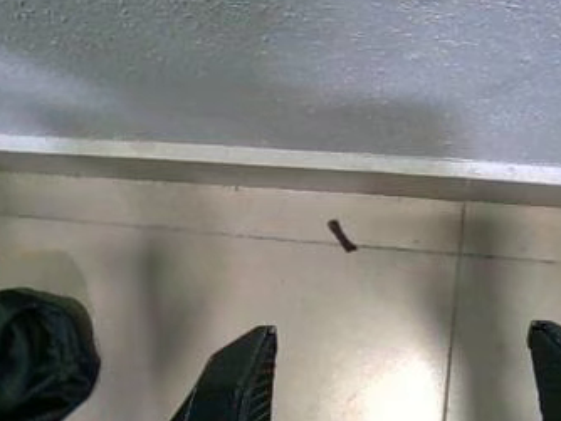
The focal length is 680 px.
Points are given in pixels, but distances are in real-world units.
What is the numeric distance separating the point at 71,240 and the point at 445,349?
1.409 ft

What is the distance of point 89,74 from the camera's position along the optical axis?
0.484 m

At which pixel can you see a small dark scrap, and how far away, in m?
(343, 235), 0.706 m

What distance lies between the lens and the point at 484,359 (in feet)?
2.141

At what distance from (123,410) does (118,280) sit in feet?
0.460

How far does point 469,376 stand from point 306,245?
0.699 feet

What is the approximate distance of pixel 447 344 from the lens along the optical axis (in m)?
0.663

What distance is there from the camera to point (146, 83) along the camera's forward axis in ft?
1.599

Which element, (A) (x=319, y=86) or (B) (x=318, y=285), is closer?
(A) (x=319, y=86)

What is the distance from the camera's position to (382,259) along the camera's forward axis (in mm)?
693

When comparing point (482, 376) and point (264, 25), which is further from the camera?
point (482, 376)

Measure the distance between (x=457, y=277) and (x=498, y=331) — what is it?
0.066m

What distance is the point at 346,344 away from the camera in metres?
0.687

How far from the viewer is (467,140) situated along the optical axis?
1.707 feet

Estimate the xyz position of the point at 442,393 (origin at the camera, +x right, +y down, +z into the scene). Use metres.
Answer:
(0.162, 0.182, 0.656)

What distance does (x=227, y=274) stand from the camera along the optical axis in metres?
0.730

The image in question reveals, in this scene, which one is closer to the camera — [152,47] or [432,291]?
[152,47]

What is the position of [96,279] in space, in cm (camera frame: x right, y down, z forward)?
(-20.3, 7.7, 76.6)
